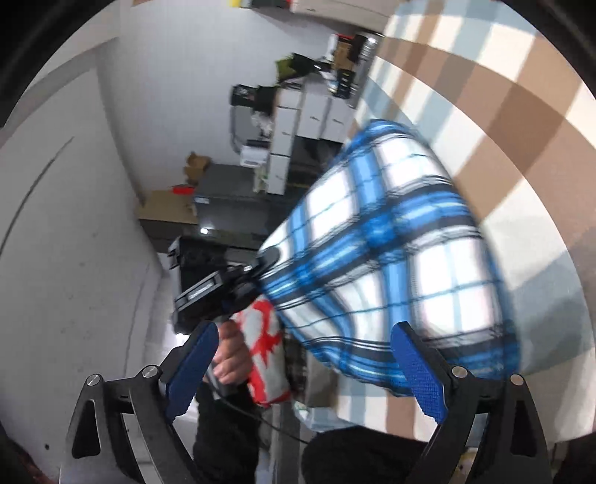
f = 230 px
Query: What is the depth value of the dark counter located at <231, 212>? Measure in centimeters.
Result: About 197.2 centimeters
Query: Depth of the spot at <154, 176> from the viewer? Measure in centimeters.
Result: About 214.3 centimeters
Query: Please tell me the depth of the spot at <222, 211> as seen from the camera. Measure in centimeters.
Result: About 196.4 centimeters
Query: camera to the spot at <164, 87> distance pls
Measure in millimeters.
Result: About 1284 millimeters
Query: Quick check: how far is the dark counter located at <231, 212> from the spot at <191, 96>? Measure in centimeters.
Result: About 114.9 centimeters
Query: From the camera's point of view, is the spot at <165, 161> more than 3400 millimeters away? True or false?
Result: False
